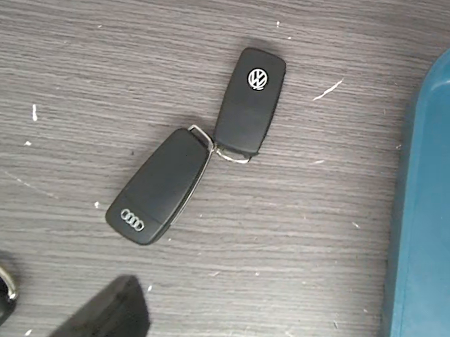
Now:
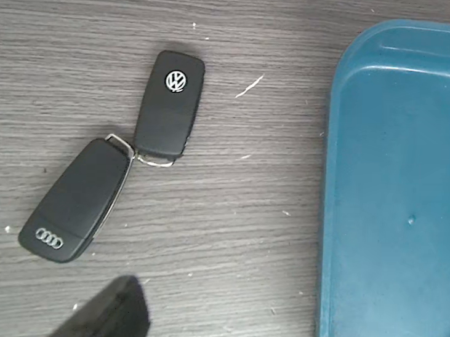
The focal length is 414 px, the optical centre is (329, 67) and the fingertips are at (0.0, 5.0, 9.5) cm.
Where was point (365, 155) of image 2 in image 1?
[443, 174]
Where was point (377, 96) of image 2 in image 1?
out of view
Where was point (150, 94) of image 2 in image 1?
[232, 89]
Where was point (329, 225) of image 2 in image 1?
[403, 244]
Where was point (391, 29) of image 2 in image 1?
out of view
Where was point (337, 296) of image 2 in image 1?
[403, 321]
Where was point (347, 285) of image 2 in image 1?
[414, 311]
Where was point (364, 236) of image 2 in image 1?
[436, 261]
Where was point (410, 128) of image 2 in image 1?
out of view
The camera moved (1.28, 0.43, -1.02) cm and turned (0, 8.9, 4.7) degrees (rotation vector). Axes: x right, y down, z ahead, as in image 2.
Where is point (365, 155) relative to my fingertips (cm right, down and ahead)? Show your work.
Same point in image 1: (443, 174)
Lens distortion: small
With the camera's turn undone = (443, 174) rotated by (0, -8.9, -4.7) degrees = (384, 164)
Disparity in x = 384 − 365 = 19 px
Pixels from centre = 384 − 329 = 55 px
Depth = (focal length × move right − pixels from centre × move ahead) / disparity = (414 × 1.28 − 55 × (-1.02)) / 19 = (529.92 − (-56.1)) / 19 = 586.02 / 19 = 30.8 cm
Right of the camera ≈ 2.6 cm
Down from the camera ≈ 6.1 cm
From the fingertips = (right, down, depth) − fingertips = (2.6, 6.1, 30.8) − (0.0, 5.0, 9.5) = (2.6, 1.1, 21.3) cm
Would the fingertips close on that exact spot? no
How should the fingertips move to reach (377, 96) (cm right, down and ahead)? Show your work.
Same point in image 1: out of view, so can't triangulate
Estimated depth ≈ 31.6 cm
Right of the camera ≈ 3.6 cm
Down from the camera ≈ 2.0 cm
From the fingertips = (right, down, depth) − fingertips = (3.6, 2.0, 31.6) − (0.0, 5.0, 9.5) = (3.6, -3.0, 22.1) cm
Would the fingertips close on that exact spot? no
